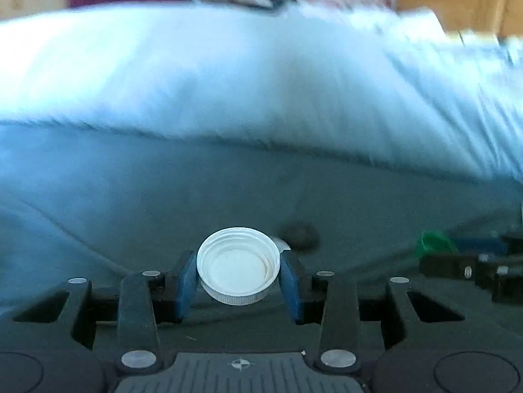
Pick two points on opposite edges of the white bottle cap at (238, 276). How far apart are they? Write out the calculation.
True size ≈ 3.4 cm
Edge pixels: (238, 227), (238, 305)
Size in pixels = 305 - 227 = 78 px
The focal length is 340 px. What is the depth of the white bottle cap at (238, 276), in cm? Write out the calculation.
Depth = focal length × true size / size in pixels = 340 × 3.4 / 78 = 14.8 cm
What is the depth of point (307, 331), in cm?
23.3
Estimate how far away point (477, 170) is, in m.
0.472
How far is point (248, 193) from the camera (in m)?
0.419
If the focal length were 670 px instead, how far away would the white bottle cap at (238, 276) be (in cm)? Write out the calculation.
Depth = focal length × true size / size in pixels = 670 × 3.4 / 78 = 29.2 cm
